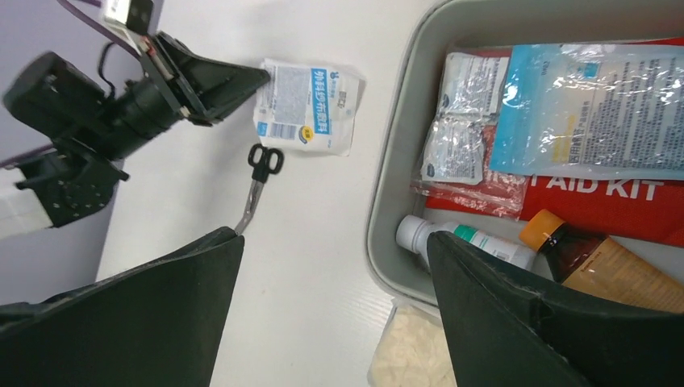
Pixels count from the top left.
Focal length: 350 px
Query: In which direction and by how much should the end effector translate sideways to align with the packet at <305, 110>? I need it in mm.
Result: Left by 36 millimeters
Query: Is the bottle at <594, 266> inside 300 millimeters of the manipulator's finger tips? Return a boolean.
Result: True
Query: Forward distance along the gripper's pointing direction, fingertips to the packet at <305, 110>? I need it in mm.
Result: ~239 millimeters
